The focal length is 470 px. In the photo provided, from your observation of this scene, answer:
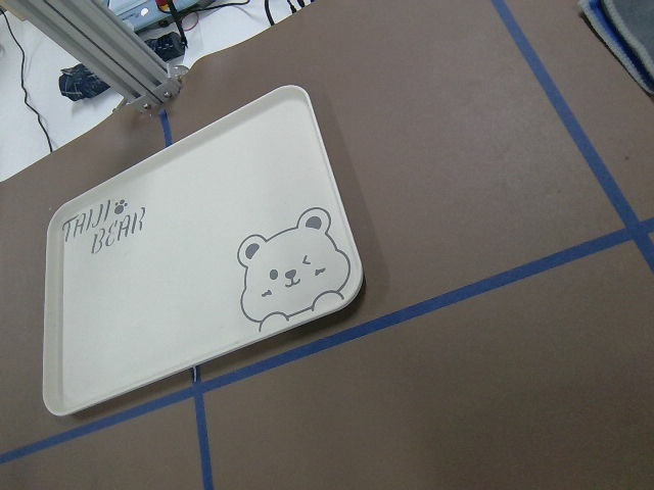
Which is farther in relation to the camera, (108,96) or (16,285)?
(108,96)

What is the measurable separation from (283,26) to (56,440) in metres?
0.530

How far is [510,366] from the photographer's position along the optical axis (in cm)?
34.6

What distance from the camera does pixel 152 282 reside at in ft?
1.680

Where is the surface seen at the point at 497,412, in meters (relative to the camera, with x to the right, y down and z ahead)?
(0.121, 0.122, 0.340)

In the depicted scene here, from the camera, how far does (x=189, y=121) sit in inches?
22.80

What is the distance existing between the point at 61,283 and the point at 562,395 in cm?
54.5

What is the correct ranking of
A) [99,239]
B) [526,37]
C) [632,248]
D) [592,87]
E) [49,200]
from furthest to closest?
1. [49,200]
2. [99,239]
3. [526,37]
4. [592,87]
5. [632,248]

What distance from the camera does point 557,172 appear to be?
38.1cm

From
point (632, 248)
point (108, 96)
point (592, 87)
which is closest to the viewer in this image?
point (632, 248)

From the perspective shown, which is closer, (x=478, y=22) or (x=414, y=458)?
(x=414, y=458)

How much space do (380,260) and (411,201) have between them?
0.060 meters

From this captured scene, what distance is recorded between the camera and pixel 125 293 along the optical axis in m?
0.523

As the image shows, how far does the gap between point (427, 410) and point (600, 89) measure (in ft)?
0.974

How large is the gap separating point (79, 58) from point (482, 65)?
0.436 metres

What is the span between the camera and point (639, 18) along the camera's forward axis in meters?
0.383

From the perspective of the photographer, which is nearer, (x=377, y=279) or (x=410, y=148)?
(x=377, y=279)

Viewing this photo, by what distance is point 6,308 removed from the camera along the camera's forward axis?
1.966 feet

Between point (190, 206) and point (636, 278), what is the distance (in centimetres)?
42.5

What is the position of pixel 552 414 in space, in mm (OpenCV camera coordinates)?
(155, 119, 326)

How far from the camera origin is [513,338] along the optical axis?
1.156 ft

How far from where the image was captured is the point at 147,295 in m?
0.508

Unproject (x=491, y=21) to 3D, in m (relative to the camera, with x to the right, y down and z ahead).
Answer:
(0.157, -0.214, 0.455)
